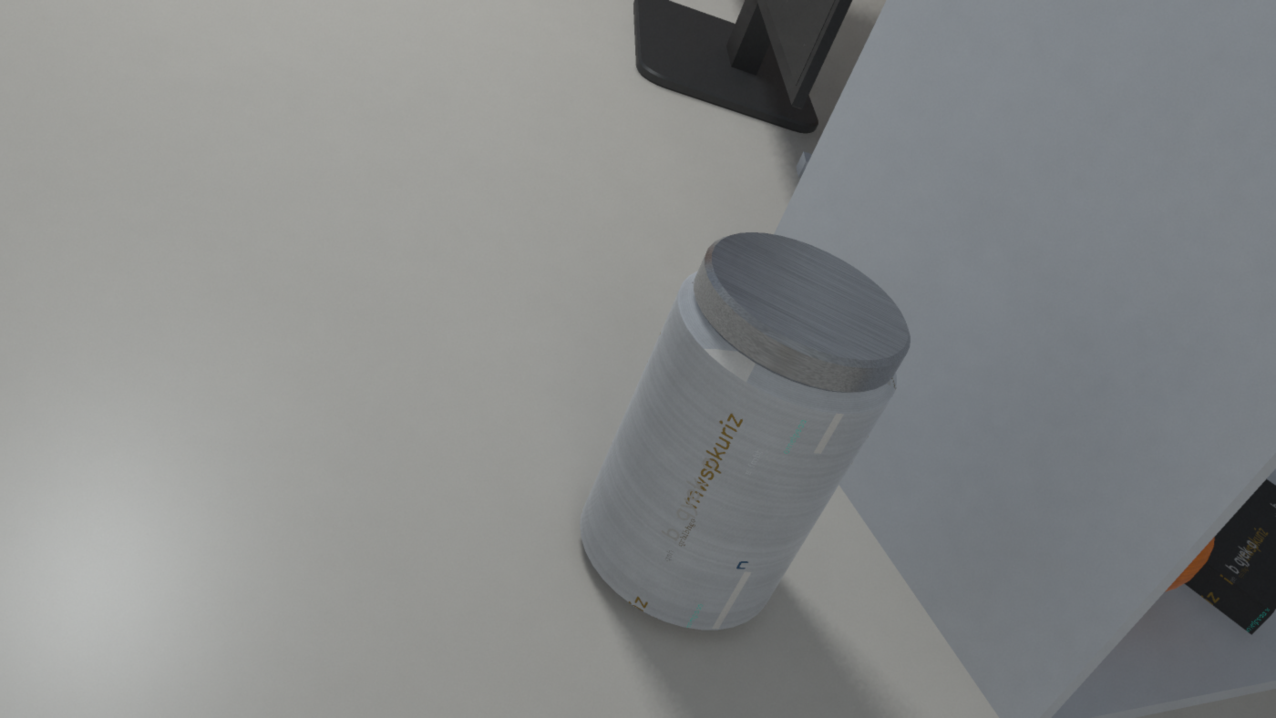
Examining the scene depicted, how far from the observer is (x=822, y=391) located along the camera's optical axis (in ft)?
1.266

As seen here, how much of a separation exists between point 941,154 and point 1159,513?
0.627ft

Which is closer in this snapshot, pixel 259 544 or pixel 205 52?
pixel 259 544

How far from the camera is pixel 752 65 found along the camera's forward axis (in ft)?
3.328

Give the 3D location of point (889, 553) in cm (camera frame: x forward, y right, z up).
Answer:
(53.9, 12.2, -9.5)

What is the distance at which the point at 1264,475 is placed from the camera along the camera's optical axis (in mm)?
385

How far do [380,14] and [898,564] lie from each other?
0.586m

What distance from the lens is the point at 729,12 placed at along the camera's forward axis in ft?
3.906

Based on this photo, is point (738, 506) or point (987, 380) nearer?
point (738, 506)

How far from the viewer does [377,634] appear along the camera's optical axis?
40.1 cm

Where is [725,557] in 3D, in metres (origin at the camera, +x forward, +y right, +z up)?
(0.425, 0.033, -0.076)

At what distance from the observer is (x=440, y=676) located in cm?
39.6

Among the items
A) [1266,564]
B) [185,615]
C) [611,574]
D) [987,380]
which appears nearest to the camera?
[185,615]

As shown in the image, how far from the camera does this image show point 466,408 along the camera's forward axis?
0.518m

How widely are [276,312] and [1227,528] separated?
1.719ft

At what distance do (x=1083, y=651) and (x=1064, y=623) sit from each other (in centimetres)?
1.3

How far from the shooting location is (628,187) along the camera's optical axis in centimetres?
76.5
